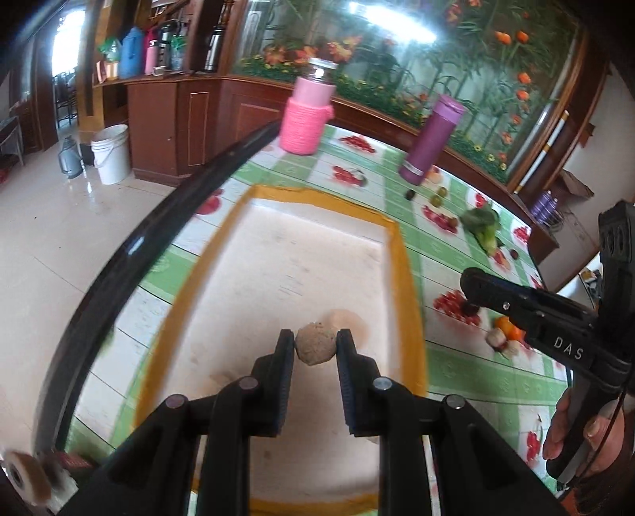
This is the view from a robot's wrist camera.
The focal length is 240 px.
closer one (the spot at (159, 205), the spot at (466, 392)) = spot at (466, 392)
distance camera to the spot at (210, 108) (inches) = 40.8
the spot at (359, 362) / the spot at (283, 357) distance (inches) = 1.2
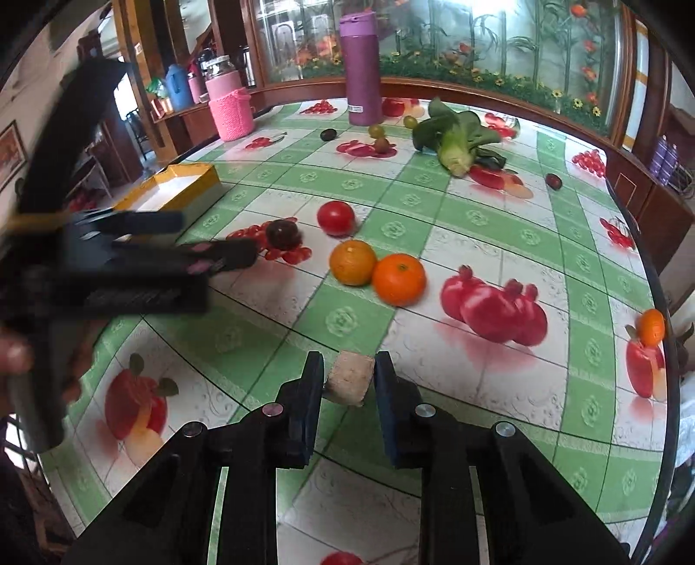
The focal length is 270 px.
closer one (the spot at (361, 64), the spot at (272, 361)) = spot at (272, 361)
distance camera to the spot at (312, 403) (inches) = 3.3
the spot at (451, 318) / the spot at (475, 408) distance (inches) = 2.5
